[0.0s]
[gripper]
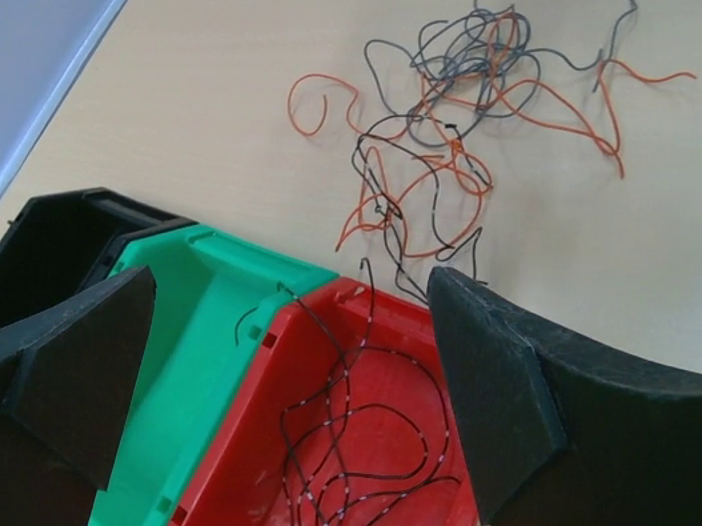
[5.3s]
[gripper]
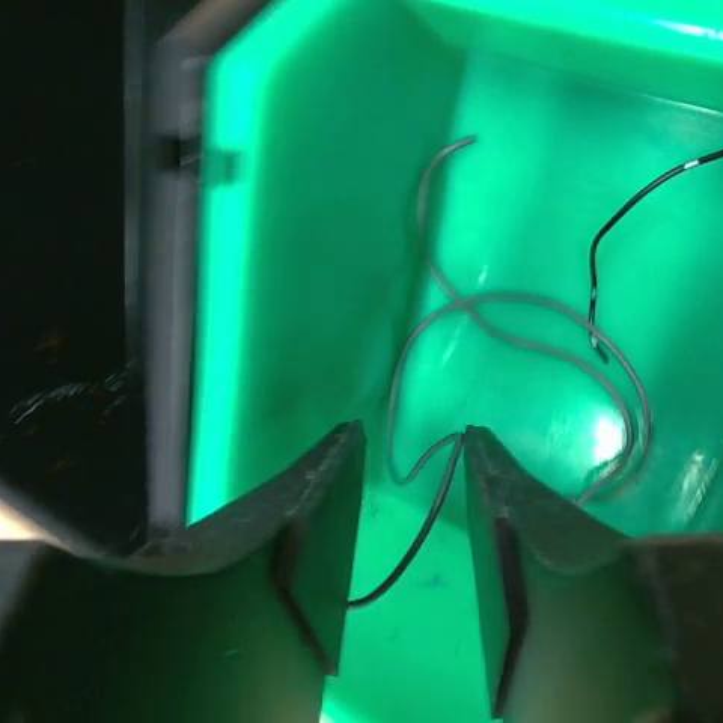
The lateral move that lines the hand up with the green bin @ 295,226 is 2.2 centimetres left.
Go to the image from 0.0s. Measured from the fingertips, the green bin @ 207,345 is 23.2 centimetres away.
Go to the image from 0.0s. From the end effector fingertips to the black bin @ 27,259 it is 32.2 centimetres.
